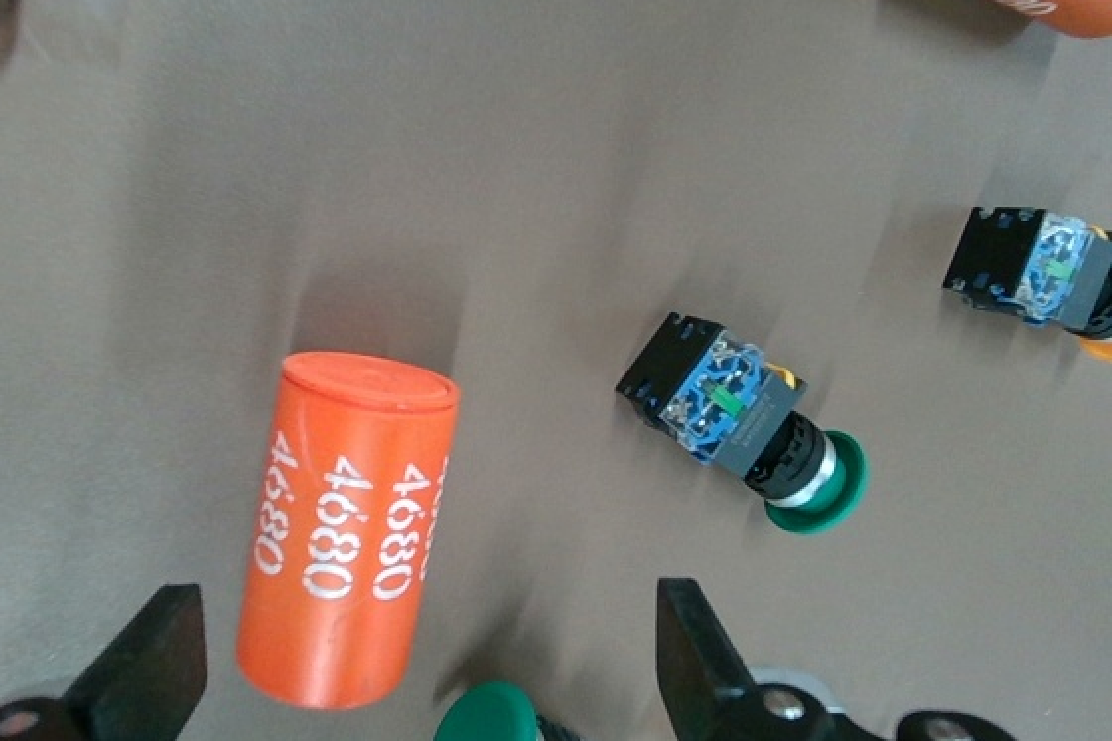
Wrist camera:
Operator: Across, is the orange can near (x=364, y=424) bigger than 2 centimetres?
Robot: yes
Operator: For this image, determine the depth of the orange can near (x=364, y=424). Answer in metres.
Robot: I'd estimate 0.181 metres.
